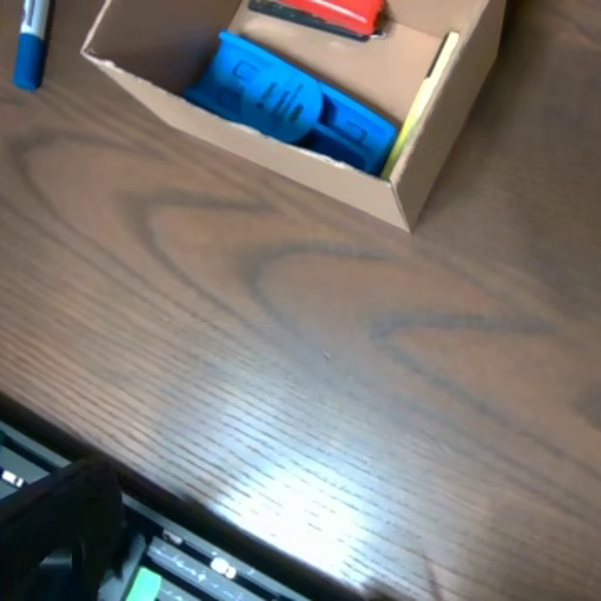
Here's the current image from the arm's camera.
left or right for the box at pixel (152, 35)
Left, judging by the image.

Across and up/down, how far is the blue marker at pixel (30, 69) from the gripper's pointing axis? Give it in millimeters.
You'd move 254 mm left and 61 mm up.

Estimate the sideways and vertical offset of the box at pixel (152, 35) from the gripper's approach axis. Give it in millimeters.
Shift 138 mm left and 81 mm up.

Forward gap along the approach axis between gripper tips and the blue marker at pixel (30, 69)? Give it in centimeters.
About 35.6 cm, forward only.

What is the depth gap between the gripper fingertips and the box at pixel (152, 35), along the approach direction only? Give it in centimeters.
Roughly 29.6 cm ahead of the tips.

